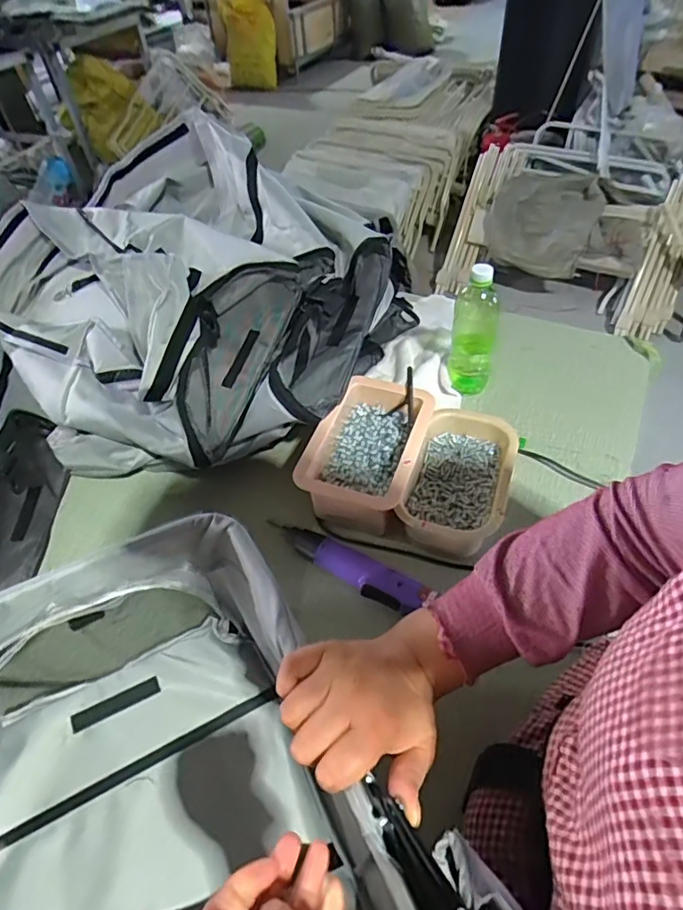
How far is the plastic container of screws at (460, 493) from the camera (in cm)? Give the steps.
Edges: (488, 415), (434, 552)
True size ≈ 19.2 cm
Size in the image = √((488 - 434)² + (552 - 415)²) = 147 px
Focal length ≈ 530 px
Distance from the camera = focal length × true size / size in the image = 530 × 19.2 / 147 = 69.2 cm
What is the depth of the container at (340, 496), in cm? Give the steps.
Edges: (388, 382), (329, 524)
True size ≈ 20.7 cm
Size in the image = √((388 - 329)² + (524 - 382)²) = 154 px
Distance from the camera = focal length × true size / size in the image = 530 × 20.7 / 154 = 71.2 cm
